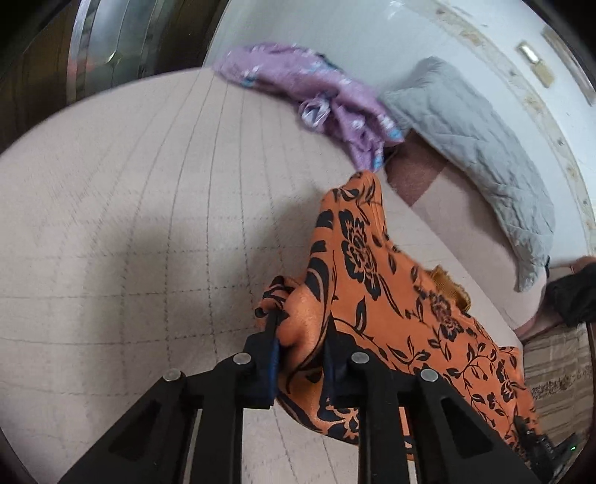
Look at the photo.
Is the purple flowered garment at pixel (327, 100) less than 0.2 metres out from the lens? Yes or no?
No.

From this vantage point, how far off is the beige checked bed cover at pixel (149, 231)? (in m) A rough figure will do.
0.17 metres.

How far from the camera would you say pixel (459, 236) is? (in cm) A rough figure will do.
45 centimetres.

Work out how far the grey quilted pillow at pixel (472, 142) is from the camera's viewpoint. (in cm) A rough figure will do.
30 centimetres.

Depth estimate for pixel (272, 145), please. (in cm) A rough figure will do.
32 centimetres.

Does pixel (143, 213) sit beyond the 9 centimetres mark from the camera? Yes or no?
Yes.

